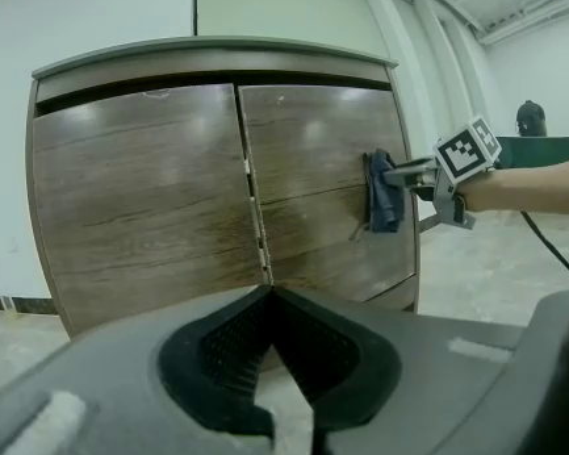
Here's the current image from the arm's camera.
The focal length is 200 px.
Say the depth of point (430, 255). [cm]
~98.7 centimeters.
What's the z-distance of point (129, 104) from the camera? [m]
~0.208 meters.
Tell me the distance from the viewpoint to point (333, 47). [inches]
~11.7 inches.
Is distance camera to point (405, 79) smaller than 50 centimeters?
Nope.
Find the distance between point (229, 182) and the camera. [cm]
~28.5 centimeters.
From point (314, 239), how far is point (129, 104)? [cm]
~37.8 centimeters.
